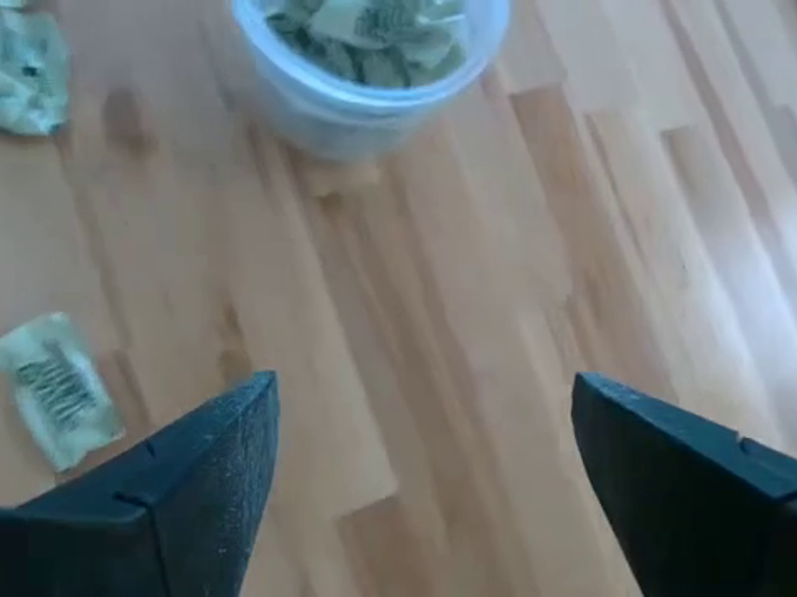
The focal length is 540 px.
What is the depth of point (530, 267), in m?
0.286
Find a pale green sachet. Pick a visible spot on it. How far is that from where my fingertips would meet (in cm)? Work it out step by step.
Where the fingertips would meet: at (434, 393), depth ≈ 10.9 cm
Pale green sachet: at (72, 422), depth ≈ 21.6 cm
Forward = object depth - fingertip depth = 21.6 - 10.9 = 10.7 cm
Right of the fingertips ≈ -13.5 cm
Down from the fingertips ≈ 3.0 cm
Total distance = sqrt(forward^2 + right^2 + down^2) = sqrt(10.7^2 + (-13.5)^2 + 3.0^2) = 17.5 cm
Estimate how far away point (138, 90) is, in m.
0.250
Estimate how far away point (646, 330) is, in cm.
29.8
